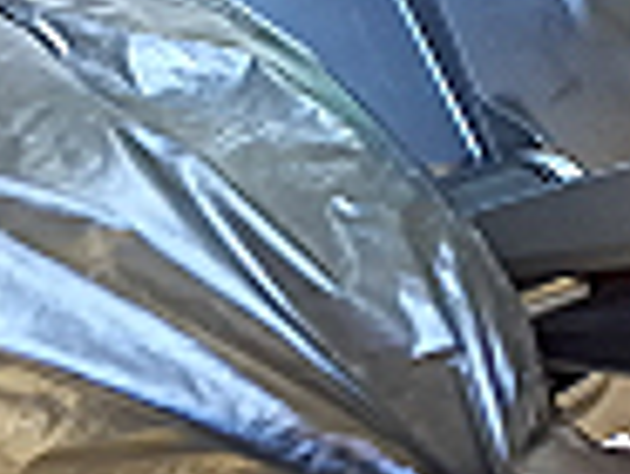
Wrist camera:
Question: I'd like to know the distance between pixel 511,260 and pixel 552,77. Answer in mm. No need to be exact.
Answer: 379mm

Question: What depth would a depth sensor at the camera report for pixel 552,416, in mm? No need to be exact.
Answer: 148mm

Question: Pixel 484,77 from pixel 504,37, distance, in mm? No need to be exact.
Answer: 45mm

Question: distance camera pixel 572,152
Answer in mm. No need to be exact.
Answer: 509mm

Question: Pixel 511,260 is how far from the camera, in mm? No need to be exact.
Answer: 202mm

Question: From where this photo was taken, how far away is pixel 606,91, in mm? No need to be exact.
Answer: 532mm

